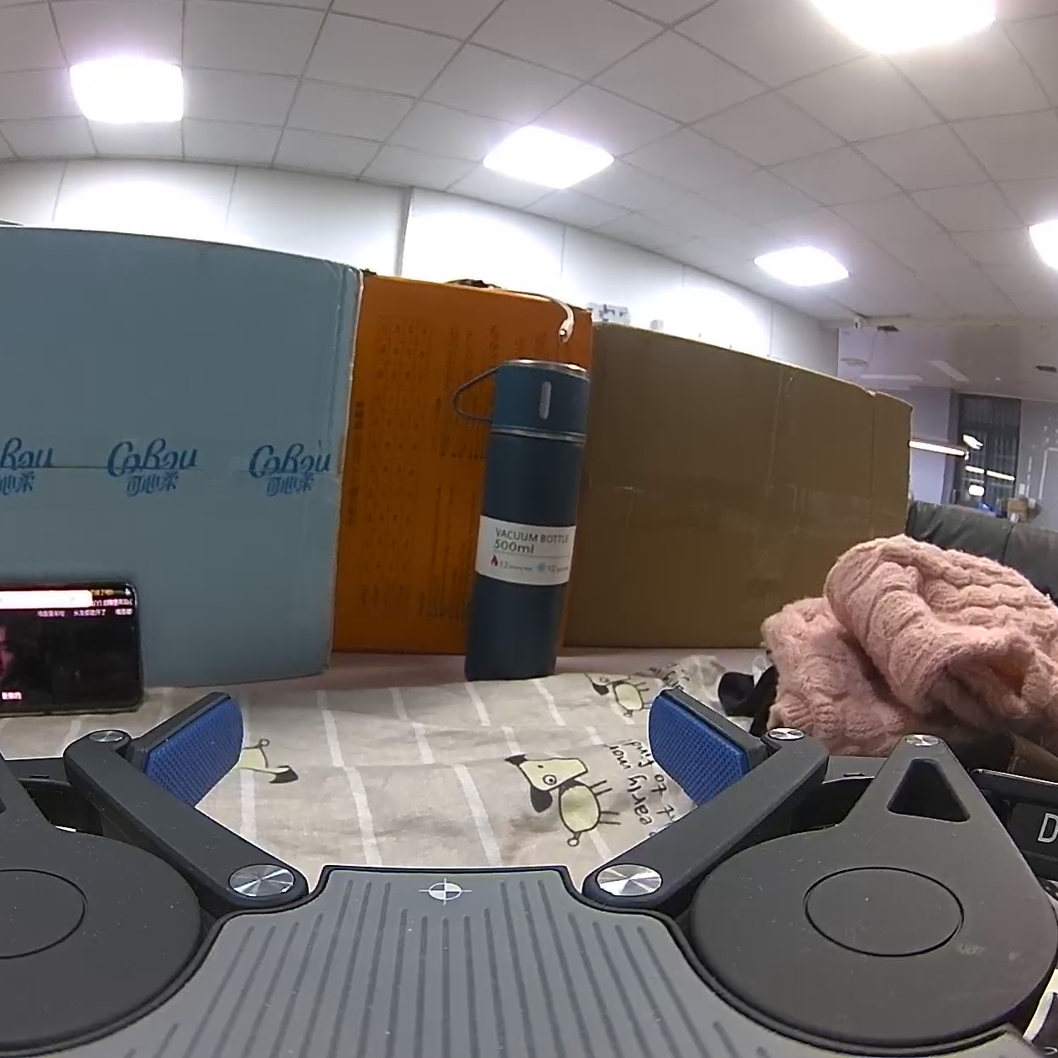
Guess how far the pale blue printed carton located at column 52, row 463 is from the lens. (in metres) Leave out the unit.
0.302
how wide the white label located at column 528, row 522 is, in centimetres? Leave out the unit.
3.9
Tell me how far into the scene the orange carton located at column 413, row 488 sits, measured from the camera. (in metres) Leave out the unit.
0.450
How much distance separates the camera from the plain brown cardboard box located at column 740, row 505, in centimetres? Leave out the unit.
53.8
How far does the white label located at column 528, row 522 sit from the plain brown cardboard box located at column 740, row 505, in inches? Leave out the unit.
9.9
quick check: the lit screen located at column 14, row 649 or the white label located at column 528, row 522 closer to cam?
lit screen
